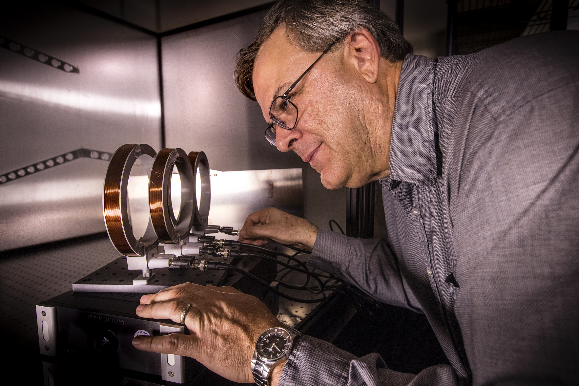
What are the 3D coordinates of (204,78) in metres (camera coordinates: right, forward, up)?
(-0.33, 1.17, 0.45)

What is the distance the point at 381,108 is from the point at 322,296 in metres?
0.61

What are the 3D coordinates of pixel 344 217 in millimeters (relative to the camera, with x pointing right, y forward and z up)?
(235, 1281, -104)

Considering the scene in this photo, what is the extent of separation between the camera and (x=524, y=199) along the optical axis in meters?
0.36

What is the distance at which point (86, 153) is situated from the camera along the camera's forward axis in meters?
0.95

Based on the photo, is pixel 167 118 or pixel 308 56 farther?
pixel 167 118

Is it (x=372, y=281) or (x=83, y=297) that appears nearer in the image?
(x=83, y=297)

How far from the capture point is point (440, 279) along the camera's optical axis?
70 centimetres

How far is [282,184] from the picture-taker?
125 cm

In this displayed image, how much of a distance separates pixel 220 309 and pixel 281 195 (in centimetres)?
75

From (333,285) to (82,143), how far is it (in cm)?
95

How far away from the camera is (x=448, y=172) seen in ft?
1.76

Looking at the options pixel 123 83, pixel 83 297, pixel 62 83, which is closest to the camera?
pixel 83 297

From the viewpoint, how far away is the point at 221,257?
0.80 m

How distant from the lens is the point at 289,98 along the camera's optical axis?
2.29ft

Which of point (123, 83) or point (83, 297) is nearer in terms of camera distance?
point (83, 297)

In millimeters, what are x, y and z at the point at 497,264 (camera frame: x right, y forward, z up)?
(256, 367, -88)

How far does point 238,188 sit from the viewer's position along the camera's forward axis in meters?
1.23

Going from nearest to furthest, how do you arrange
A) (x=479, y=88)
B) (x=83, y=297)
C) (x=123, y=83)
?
(x=479, y=88)
(x=83, y=297)
(x=123, y=83)

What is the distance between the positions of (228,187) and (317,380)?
877mm

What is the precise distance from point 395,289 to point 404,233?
21 centimetres

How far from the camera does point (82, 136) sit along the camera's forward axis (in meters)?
0.93

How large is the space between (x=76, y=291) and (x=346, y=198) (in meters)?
0.95
